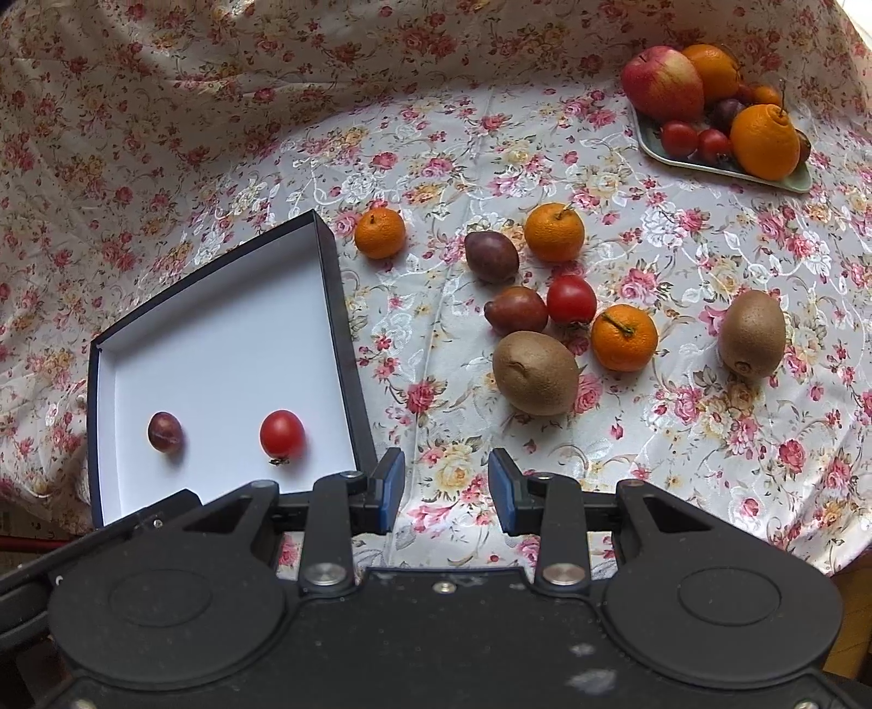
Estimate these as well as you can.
1. In this photo, which way should my eyes move to go from the small orange mandarin @ 380,233 to the red-and-yellow apple, right or left?
(A) left
(B) right
(B) right
2. A mislabeled point sits on the reddish-brown pear-shaped fruit @ 515,311 although it was supposed to mark the red-and-yellow apple. Is the mistake an offset to the left or right?
(A) right
(B) left
(B) left
3. Which side of the photo is the pale green tray @ 725,167 not on, right or left?
(A) right
(B) left
(B) left
4. A tray lid slides in from the camera's right side. Which is hidden first: the small orange mandarin @ 380,233 or the reddish-brown pear-shaped fruit @ 515,311?
(A) the reddish-brown pear-shaped fruit
(B) the small orange mandarin
(A) the reddish-brown pear-shaped fruit
